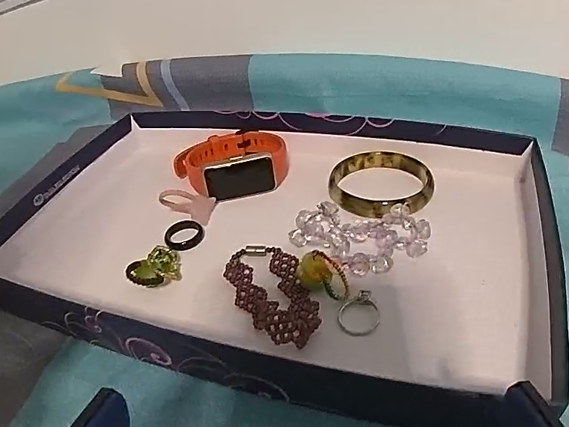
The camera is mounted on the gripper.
Input: Is the jewelry at (290,325) narrow enough relative to a 1 cm gripper opening? Reply YES or NO.
Output: NO
Input: Should the jewelry at (290,325) go down or up in the frame in order to reach the orange watch at (248,162)?
Output: Up
